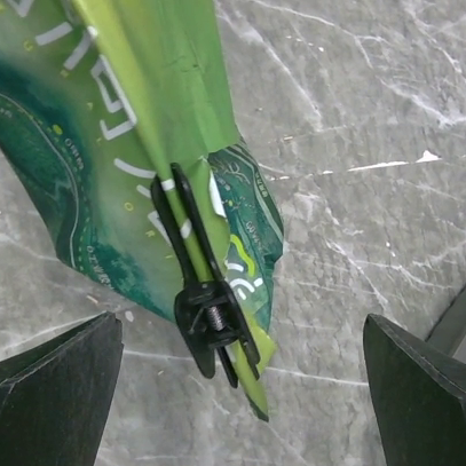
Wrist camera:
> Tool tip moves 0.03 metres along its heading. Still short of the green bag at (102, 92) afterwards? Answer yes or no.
yes
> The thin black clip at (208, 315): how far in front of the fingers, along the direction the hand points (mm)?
9 millimetres
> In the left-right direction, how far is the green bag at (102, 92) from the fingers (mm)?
left: 49 millimetres
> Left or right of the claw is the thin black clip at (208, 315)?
left
